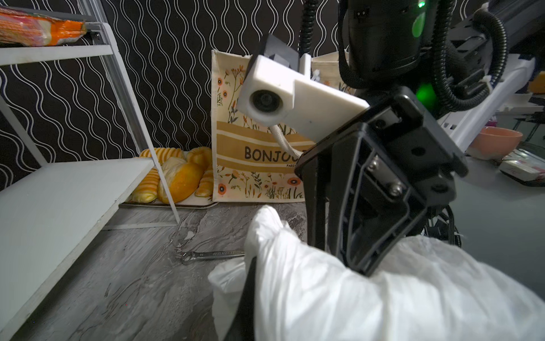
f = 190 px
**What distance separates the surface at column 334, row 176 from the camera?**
roughly 115 millimeters

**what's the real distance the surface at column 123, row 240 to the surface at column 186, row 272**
roughly 175 millimeters

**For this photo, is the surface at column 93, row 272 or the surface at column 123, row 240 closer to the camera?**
the surface at column 93, row 272

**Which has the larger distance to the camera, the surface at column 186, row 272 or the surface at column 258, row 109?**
the surface at column 186, row 272

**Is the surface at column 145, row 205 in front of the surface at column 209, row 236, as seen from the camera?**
no

